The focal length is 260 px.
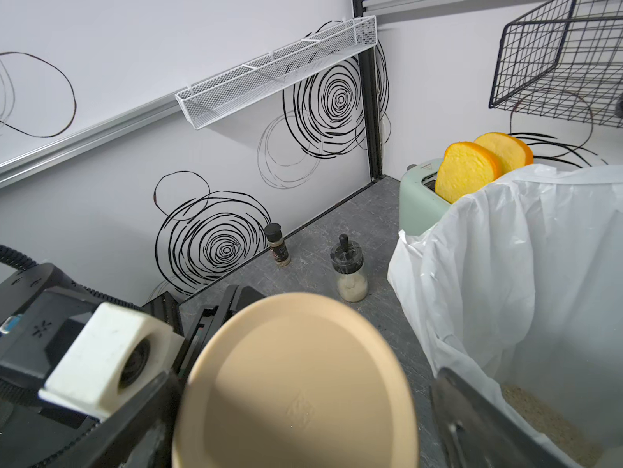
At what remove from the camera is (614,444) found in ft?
1.03

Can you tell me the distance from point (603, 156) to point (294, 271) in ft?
1.94

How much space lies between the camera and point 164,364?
0.12m

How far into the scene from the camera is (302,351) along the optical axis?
9.3 cm

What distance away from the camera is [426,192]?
47.8 cm

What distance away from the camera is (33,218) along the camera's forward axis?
0.49 metres

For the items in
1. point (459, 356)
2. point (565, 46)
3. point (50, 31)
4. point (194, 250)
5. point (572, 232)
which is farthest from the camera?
point (194, 250)

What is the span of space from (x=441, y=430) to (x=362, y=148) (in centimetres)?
81.4

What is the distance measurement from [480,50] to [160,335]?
0.66 metres

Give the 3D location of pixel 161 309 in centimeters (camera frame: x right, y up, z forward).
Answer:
(-38.3, -17.7, 65.6)

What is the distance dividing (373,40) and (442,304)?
601 millimetres

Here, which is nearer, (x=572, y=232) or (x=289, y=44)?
(x=572, y=232)

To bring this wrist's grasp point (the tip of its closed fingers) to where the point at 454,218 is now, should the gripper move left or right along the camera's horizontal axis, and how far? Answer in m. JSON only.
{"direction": "right", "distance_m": 0.139}

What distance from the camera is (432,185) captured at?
503 millimetres

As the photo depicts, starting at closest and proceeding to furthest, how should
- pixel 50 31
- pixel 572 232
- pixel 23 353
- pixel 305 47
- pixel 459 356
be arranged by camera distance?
pixel 23 353 → pixel 459 356 → pixel 572 232 → pixel 50 31 → pixel 305 47

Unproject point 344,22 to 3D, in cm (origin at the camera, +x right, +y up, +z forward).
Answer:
(7.7, 47.0, 62.2)

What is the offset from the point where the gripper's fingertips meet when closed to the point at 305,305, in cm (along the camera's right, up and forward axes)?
(-0.1, 2.5, 0.6)

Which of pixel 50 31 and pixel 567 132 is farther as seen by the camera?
pixel 567 132

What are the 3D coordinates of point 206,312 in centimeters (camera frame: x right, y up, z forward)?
(-7.4, -5.1, 18.1)

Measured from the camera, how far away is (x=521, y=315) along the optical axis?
0.31 metres

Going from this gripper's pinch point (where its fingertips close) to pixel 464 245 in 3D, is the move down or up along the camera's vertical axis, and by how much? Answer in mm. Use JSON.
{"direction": "up", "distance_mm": 40}

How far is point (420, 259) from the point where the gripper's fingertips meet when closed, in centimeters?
20.3

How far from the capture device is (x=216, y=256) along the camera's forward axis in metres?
0.73

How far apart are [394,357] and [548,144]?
0.59 m

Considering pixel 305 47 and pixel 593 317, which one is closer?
pixel 593 317

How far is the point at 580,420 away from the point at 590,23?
47.4cm

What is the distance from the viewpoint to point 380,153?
853 mm
